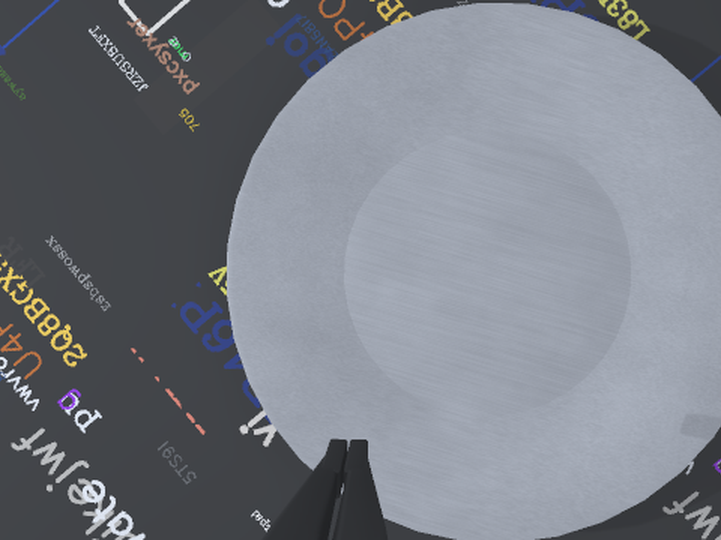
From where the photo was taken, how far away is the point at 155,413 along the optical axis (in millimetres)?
252

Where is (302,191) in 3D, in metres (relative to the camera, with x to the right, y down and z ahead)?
(-0.026, -0.036, 0.231)

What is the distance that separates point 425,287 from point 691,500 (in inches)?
6.56

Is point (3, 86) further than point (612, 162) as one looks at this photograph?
Yes

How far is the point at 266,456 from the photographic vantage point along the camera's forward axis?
249 mm

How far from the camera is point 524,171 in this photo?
0.233 m

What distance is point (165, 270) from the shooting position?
25.0cm

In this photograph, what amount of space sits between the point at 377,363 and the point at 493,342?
5.7cm

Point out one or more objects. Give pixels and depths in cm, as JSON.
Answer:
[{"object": "plate", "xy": [499, 269], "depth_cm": 23.5}]

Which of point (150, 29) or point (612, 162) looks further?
point (150, 29)

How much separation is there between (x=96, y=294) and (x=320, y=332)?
0.114m

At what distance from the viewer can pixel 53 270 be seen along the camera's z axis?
25.4 centimetres

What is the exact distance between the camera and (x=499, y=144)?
0.234 m

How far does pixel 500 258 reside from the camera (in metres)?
0.235

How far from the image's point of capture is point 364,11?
24.1 cm

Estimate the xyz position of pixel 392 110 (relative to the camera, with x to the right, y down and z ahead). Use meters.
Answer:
(0.015, -0.074, 0.230)

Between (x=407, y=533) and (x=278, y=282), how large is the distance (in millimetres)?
139
